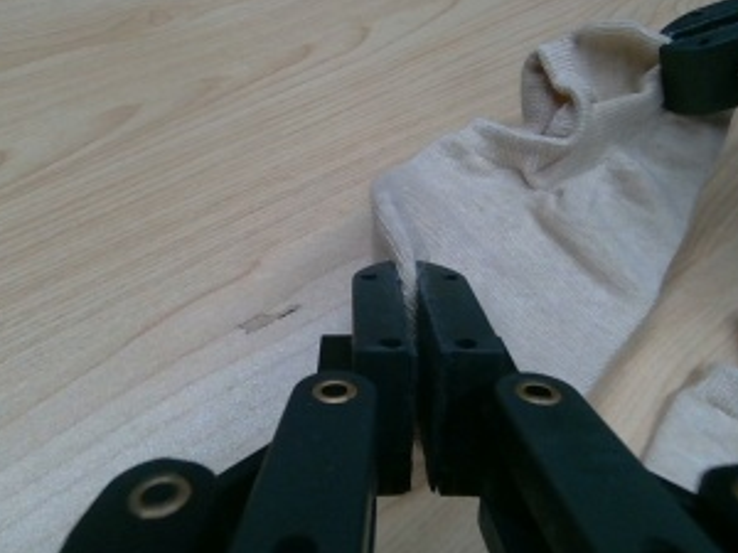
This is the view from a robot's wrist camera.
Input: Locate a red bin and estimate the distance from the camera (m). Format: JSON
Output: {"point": null, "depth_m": null}
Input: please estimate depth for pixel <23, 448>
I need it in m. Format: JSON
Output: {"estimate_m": 0.129}
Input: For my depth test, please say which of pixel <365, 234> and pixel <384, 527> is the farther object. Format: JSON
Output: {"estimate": "pixel <365, 234>"}
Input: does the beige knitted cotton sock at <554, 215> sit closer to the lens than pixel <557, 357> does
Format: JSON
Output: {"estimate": false}
